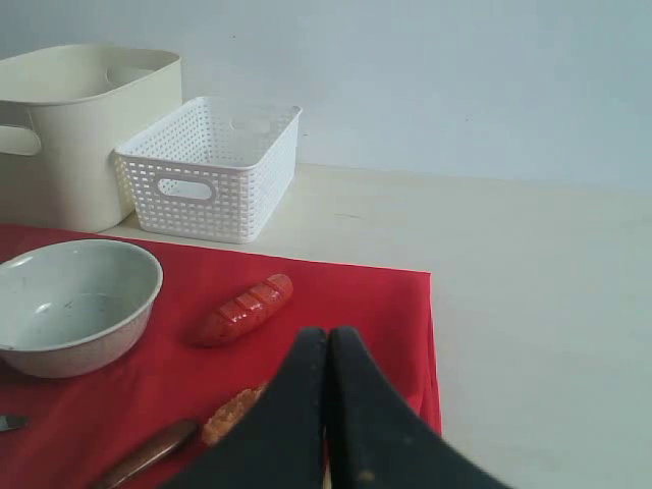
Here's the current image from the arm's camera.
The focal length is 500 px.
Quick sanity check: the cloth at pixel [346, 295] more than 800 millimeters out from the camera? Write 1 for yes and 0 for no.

0

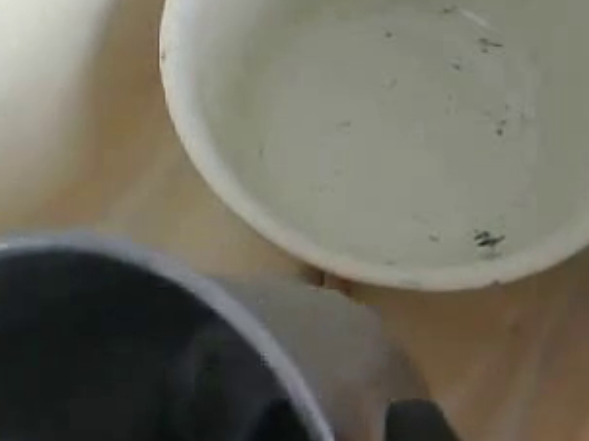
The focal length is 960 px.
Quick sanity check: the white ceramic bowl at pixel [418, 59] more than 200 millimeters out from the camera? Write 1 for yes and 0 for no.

1

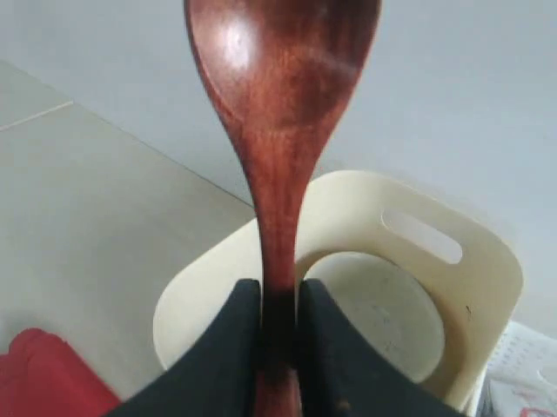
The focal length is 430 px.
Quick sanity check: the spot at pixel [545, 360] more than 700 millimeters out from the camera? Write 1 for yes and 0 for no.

0

